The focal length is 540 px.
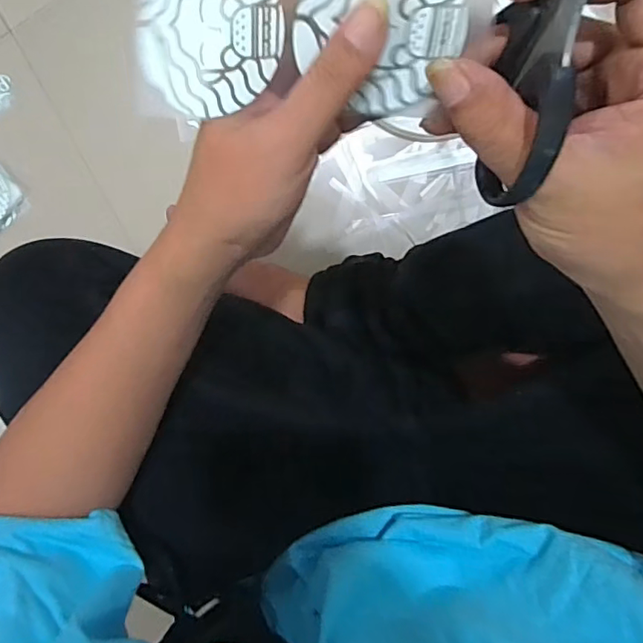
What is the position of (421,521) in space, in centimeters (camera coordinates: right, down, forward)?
(5.9, 12.8, 40.7)

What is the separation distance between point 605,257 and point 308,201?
15.55 inches

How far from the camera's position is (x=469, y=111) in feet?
0.709

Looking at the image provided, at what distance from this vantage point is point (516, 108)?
213 millimetres

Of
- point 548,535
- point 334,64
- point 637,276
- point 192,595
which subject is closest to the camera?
point 334,64

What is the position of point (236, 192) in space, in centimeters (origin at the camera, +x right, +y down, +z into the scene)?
(-3.9, -5.8, 22.8)

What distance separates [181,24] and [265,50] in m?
0.039

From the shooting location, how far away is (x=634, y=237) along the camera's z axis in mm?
245

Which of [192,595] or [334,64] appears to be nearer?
[334,64]

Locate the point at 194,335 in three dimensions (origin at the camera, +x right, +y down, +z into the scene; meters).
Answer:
(-0.078, 0.006, 0.314)

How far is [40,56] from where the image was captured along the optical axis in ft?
1.780

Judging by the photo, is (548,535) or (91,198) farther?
(91,198)

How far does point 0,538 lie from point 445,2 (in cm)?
36.2

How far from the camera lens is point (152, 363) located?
294 millimetres

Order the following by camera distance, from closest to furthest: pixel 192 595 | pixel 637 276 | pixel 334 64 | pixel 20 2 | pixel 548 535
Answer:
pixel 334 64, pixel 637 276, pixel 548 535, pixel 192 595, pixel 20 2

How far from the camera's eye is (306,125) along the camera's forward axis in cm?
21.6

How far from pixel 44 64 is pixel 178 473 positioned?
0.483 m

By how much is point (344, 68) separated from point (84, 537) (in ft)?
0.975

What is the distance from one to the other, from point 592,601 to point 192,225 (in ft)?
0.927

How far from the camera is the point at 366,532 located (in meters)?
0.414

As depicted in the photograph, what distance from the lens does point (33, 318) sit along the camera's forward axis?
386mm

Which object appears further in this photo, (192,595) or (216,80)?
(192,595)

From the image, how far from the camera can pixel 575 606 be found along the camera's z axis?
13.31 inches
